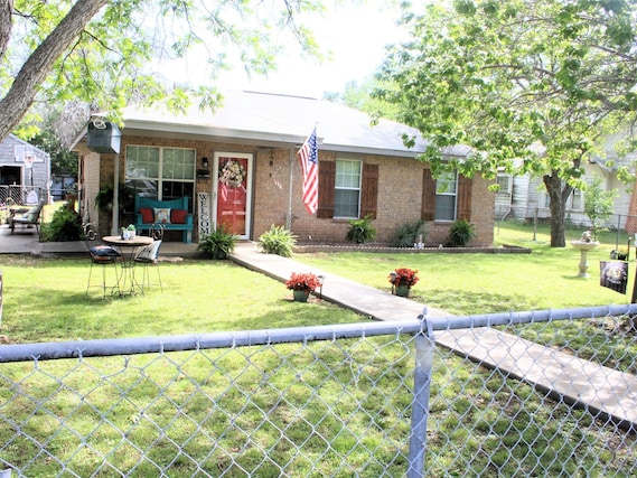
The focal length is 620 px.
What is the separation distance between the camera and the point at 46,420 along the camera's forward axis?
14.4ft

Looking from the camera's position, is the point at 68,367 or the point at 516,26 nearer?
the point at 68,367

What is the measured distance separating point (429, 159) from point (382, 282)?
2.64m

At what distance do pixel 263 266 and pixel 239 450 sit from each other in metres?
8.31

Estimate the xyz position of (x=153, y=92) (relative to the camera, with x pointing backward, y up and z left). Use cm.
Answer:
(-959, 227, 255)

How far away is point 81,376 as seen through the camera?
537 cm

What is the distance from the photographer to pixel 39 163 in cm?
4084

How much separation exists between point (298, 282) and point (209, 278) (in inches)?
107

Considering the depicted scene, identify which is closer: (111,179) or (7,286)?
(7,286)

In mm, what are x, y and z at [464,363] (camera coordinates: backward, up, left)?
(-6108, -1211, -1417)

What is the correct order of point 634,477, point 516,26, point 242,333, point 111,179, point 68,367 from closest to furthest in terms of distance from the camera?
point 242,333
point 634,477
point 68,367
point 516,26
point 111,179

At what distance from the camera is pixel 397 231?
18.9 meters

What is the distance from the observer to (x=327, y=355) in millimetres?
6246

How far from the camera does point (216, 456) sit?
3990 mm

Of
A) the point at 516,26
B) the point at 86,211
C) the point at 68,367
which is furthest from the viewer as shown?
the point at 86,211

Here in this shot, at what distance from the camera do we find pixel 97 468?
3719mm

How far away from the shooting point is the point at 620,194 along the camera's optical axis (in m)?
30.4

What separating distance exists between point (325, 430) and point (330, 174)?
1382 centimetres

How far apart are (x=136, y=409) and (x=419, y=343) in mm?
3094

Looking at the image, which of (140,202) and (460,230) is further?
(460,230)

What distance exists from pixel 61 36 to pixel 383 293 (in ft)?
20.2

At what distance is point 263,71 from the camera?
10.5 meters

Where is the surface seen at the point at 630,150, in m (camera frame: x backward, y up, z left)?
(-11.81, 1.66, -5.85)
